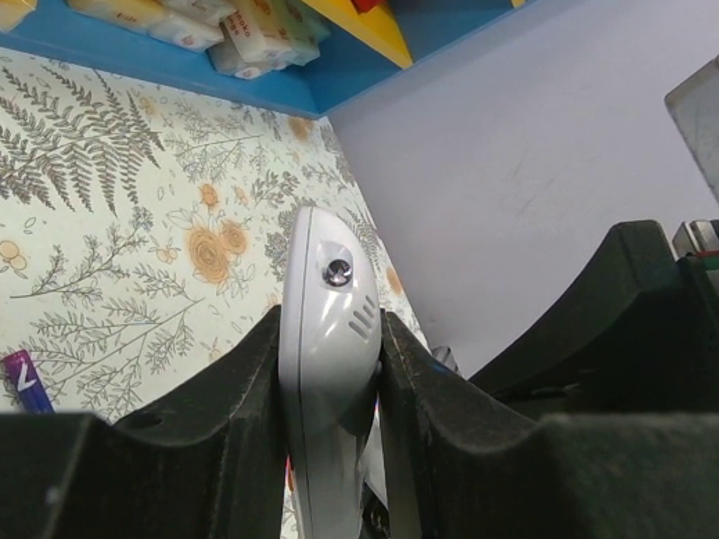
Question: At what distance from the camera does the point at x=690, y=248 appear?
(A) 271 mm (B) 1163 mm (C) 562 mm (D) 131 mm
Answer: (D)

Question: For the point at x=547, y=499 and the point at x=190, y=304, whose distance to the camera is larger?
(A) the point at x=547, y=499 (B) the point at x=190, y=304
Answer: (B)

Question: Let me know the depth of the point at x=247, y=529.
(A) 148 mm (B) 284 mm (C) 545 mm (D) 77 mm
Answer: (D)

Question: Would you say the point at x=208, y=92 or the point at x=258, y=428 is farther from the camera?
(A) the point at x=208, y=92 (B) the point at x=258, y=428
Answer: (A)

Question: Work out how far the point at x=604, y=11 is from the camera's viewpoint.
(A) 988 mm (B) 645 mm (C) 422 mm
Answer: (B)

